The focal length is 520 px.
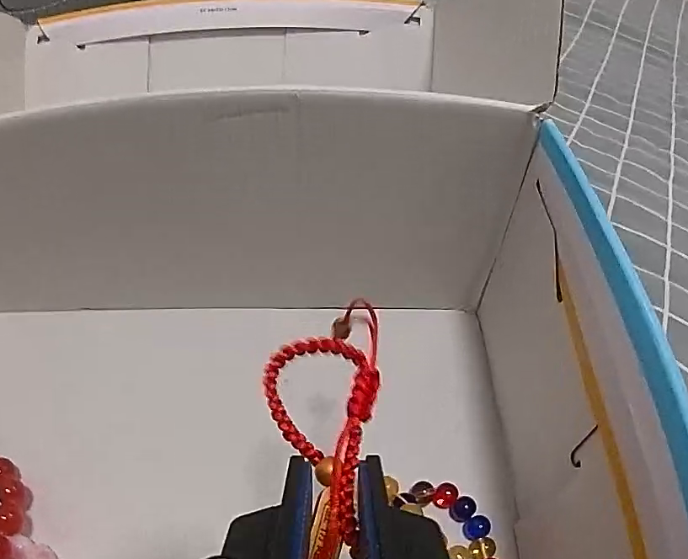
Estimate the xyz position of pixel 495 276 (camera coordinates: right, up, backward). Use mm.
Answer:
(70, 2, -233)

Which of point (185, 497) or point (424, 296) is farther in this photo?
point (424, 296)

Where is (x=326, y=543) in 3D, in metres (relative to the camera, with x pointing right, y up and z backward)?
(-0.004, -0.061, -0.109)

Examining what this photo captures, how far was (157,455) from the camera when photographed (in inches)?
7.84

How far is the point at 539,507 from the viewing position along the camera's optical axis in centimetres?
16.8

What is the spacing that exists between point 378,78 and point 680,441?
1.148 ft

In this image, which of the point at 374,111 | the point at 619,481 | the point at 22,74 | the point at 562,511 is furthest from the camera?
the point at 22,74

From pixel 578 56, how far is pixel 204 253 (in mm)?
567

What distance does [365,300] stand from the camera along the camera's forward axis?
0.253 m

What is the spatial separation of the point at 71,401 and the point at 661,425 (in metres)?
0.232

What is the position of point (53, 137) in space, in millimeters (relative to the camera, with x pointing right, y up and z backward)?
(-112, 59, -175)

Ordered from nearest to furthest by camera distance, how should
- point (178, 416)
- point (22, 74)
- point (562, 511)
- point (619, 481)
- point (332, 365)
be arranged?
point (619, 481), point (562, 511), point (178, 416), point (332, 365), point (22, 74)

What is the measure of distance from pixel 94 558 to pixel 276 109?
0.608 ft

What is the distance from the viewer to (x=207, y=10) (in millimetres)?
363

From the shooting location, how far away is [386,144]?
19.0cm

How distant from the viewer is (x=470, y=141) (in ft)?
0.618

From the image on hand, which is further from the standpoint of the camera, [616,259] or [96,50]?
[96,50]

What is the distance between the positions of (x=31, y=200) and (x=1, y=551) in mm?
146

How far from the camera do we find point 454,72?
0.318 meters

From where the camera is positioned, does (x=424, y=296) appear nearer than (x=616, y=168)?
Yes

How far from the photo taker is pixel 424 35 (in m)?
0.379

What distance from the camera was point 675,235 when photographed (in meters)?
0.330

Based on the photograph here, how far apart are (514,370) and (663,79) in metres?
0.587
